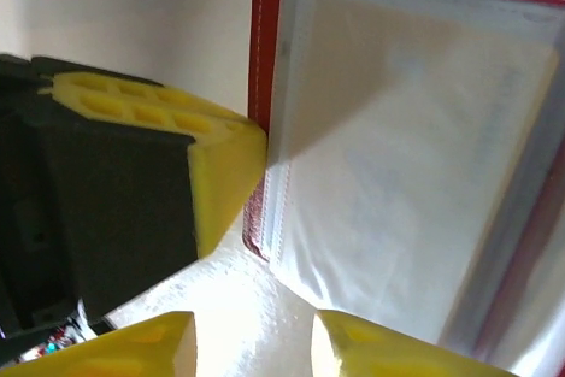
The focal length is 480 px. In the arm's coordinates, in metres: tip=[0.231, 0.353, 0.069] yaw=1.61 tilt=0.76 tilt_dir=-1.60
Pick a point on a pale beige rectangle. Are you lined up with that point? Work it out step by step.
Pale beige rectangle: pixel (415, 123)
Spot straight below the gripper: (375, 242)
Error right in the picture: about 0.006 m
Error up in the picture: about 0.034 m
Picture right, in the arm's axes = (cos(yaw), sin(yaw)) = (cos(1.61), sin(1.61)) = (-0.039, 0.999)
Picture up, in the arm's axes = (-sin(yaw), cos(yaw)) = (-0.999, -0.039)
Move = error right * picture right + error up * picture up = 0.006 * (-0.039, 0.999) + 0.034 * (-0.999, -0.039) = (-0.034, 0.005) m
Target = tip + move = (0.231, 0.353) + (-0.034, 0.005) = (0.197, 0.358) m
Distance to move = sqrt((-0.034)^2 + 0.005^2) = 0.034 m
Lined up (within 0.02 m)? 0.034 >= 0.02, so no
